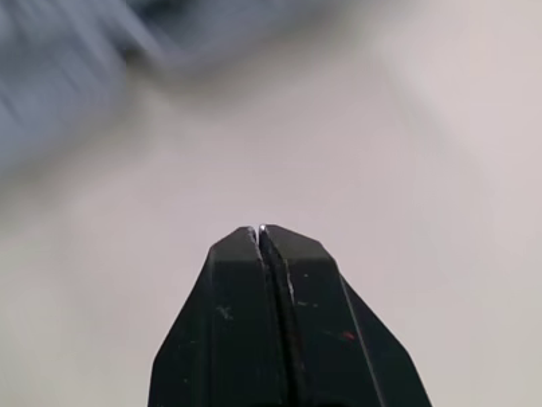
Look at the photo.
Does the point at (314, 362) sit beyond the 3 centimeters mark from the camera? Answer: yes
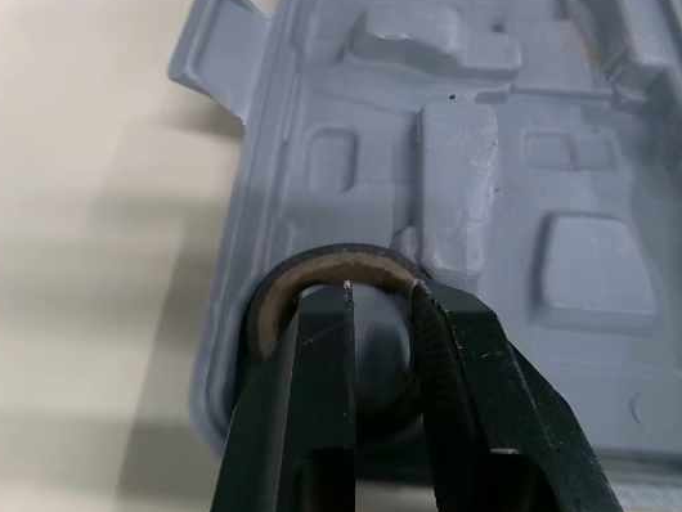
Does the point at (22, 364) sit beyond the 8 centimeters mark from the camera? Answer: yes
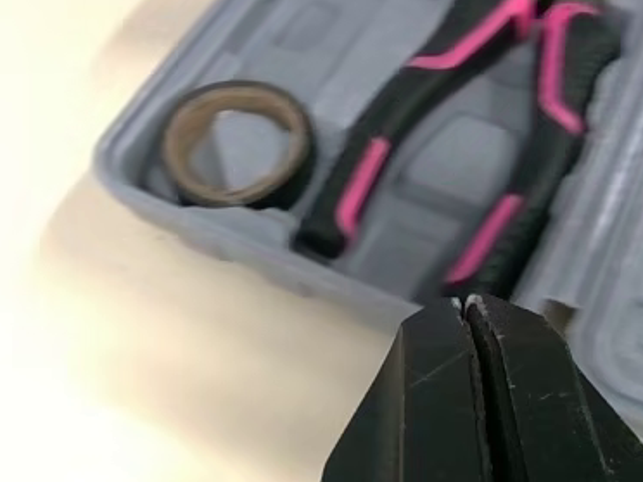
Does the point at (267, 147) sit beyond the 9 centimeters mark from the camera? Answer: yes
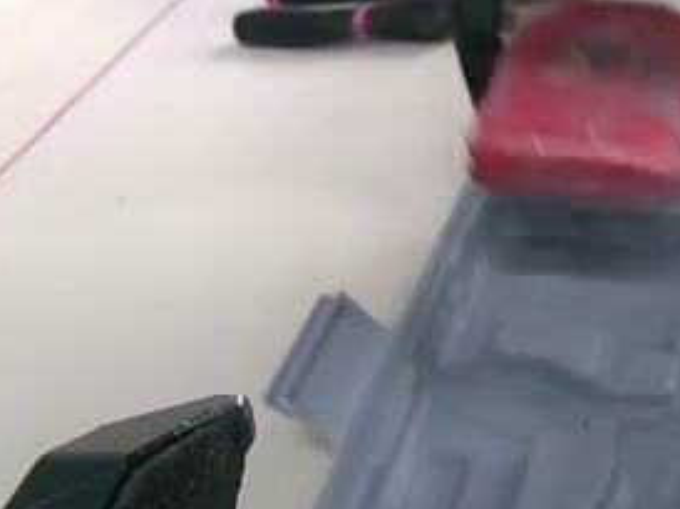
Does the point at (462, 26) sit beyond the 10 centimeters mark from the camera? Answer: yes
